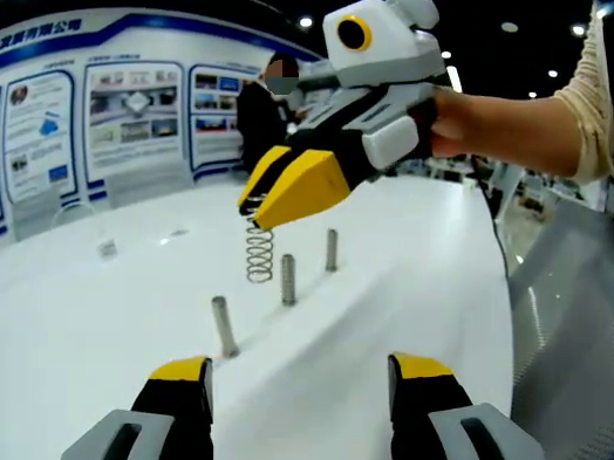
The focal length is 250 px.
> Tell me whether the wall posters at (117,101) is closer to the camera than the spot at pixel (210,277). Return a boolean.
false
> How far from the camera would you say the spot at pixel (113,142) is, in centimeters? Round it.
Roughly 148 centimeters.
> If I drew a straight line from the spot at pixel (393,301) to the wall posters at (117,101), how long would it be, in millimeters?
Estimated: 2307 millimeters.
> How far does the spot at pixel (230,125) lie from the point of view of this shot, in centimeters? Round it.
Its depth is about 237 centimeters.
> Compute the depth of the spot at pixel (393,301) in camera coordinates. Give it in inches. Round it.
Roughly 11 inches.
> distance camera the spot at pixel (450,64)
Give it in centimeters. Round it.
Looks like 309 centimeters.
